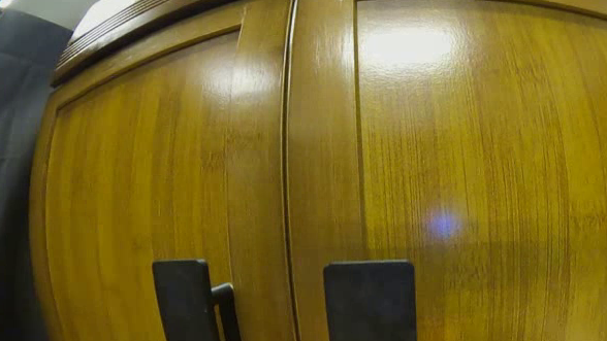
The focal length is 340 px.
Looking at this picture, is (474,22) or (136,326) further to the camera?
(136,326)

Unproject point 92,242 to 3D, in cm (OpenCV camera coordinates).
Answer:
(-15.3, 4.4, 19.6)

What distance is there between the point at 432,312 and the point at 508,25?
171 mm

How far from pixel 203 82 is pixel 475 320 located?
0.201 metres

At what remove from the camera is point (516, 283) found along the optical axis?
11.3 centimetres

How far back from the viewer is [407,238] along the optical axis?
0.134 meters

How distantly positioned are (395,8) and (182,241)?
180mm

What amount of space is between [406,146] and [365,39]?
7.0 cm

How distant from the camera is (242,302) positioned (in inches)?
5.76

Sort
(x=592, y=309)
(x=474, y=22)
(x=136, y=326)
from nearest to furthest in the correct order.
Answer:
(x=592, y=309), (x=474, y=22), (x=136, y=326)

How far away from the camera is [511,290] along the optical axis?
114mm

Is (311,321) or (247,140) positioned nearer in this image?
(311,321)

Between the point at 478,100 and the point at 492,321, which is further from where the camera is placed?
the point at 478,100

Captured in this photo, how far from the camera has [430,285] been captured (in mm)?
126

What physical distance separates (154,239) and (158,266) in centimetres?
5.7

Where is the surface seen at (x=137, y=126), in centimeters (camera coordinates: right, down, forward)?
(-10.7, -3.8, 19.5)

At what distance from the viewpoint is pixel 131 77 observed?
0.209 metres

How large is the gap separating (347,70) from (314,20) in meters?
0.045

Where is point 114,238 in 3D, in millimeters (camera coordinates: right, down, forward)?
(-125, 40, 187)

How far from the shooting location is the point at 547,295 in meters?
0.107

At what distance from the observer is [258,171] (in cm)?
15.7

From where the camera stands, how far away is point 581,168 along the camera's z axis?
0.112m

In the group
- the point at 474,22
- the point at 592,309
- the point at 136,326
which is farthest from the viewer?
the point at 136,326
